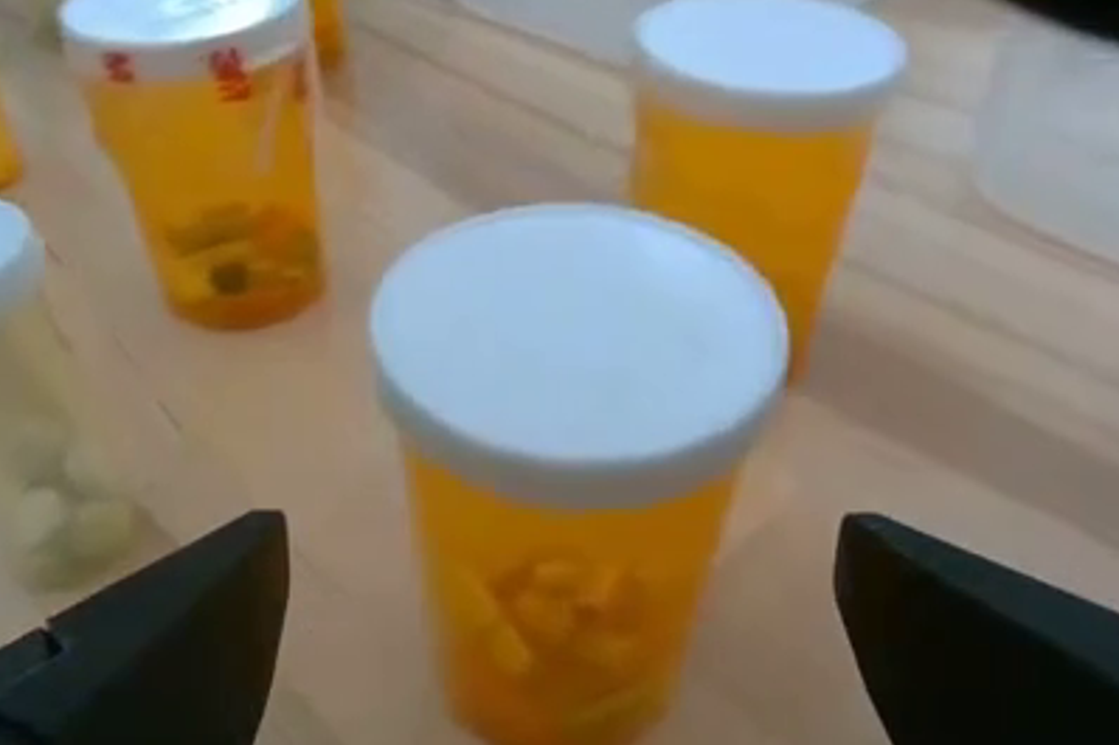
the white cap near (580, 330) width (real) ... 4 cm
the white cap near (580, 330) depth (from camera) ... 10 cm
